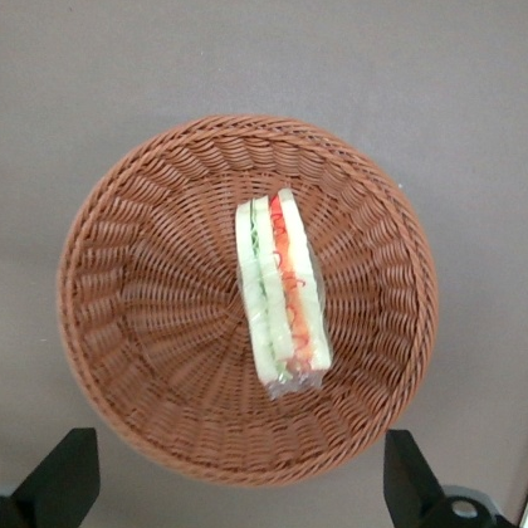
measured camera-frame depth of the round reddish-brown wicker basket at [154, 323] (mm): 421
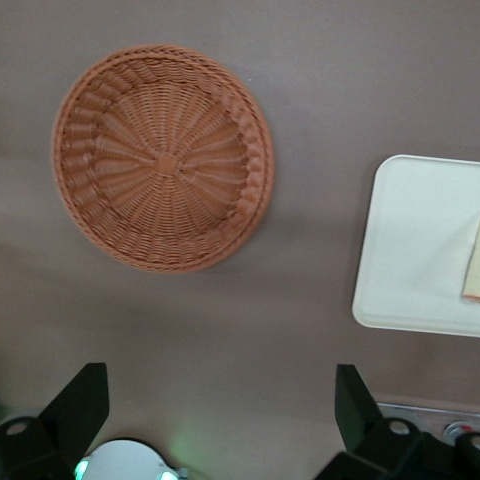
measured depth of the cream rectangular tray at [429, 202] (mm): 557
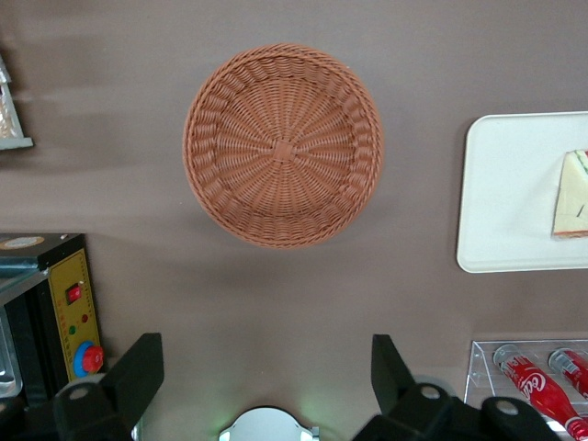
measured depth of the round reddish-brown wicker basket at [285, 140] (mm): 553
